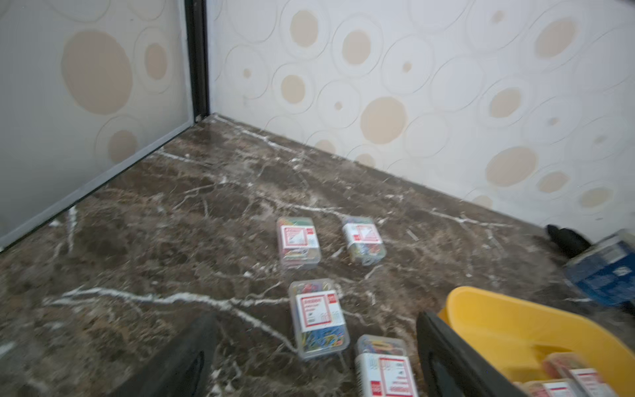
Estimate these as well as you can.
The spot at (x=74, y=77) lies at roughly 11 inches from the camera.
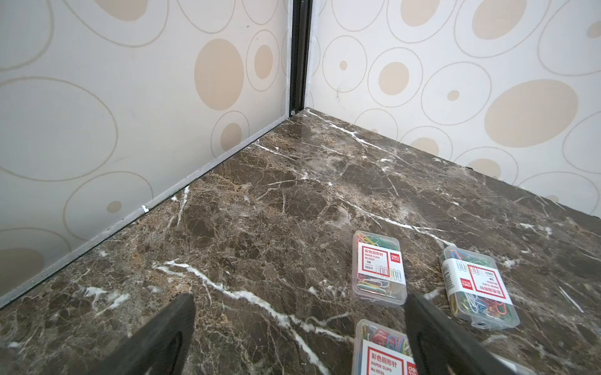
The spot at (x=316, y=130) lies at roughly 18 inches from the camera.
